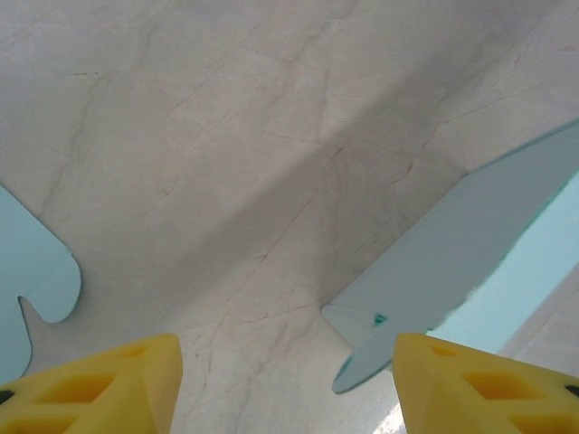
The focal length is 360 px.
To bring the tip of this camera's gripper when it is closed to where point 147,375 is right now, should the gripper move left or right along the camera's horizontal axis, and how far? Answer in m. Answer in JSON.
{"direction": "left", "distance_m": 0.029}

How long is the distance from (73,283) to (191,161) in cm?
11.1

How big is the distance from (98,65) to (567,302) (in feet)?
1.26

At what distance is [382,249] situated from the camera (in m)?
0.25

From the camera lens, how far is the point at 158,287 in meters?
0.23

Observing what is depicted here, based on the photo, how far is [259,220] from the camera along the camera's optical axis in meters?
0.25

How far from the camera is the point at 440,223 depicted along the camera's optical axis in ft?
0.70

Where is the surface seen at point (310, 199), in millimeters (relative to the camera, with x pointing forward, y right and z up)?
(253, 19, 13)

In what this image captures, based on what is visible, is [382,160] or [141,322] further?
[382,160]

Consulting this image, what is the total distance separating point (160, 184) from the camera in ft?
0.81

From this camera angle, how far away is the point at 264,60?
27.6 cm

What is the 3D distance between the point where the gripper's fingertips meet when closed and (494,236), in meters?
0.11

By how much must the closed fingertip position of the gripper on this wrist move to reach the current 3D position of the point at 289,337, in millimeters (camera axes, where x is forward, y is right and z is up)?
(138, 3, -43)

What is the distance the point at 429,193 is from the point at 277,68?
0.490 ft

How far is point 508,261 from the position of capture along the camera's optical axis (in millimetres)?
130

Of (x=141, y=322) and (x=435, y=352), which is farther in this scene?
(x=141, y=322)

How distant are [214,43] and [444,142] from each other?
19.4 cm

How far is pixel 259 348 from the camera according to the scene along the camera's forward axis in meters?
0.23

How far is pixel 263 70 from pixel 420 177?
0.14 m

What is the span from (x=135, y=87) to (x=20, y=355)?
194 mm

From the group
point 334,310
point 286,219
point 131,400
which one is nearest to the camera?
point 131,400

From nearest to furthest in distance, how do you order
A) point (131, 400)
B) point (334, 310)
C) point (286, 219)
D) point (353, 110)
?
point (131, 400) < point (334, 310) < point (286, 219) < point (353, 110)

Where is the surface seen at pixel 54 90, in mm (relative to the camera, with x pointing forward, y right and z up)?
(257, -168, 93)

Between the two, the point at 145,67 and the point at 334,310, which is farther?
the point at 145,67

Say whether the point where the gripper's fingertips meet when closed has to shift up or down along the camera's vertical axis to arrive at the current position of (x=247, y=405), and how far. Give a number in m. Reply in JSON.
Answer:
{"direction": "down", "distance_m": 0.081}

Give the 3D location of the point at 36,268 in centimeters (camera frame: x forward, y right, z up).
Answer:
(22.7, -16.0, -3.3)

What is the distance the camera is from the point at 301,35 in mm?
283
